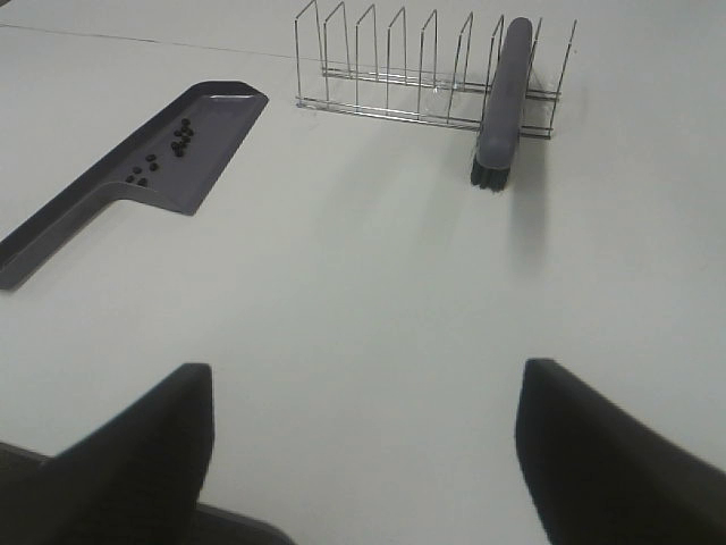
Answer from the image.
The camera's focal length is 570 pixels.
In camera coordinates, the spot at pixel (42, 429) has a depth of 396 mm.
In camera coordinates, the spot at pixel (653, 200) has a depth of 542 mm.
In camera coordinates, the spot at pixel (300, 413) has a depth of 398 mm.
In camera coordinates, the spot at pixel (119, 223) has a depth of 545 mm.
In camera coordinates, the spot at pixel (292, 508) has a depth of 354 mm.
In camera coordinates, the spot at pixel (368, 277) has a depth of 485 mm.
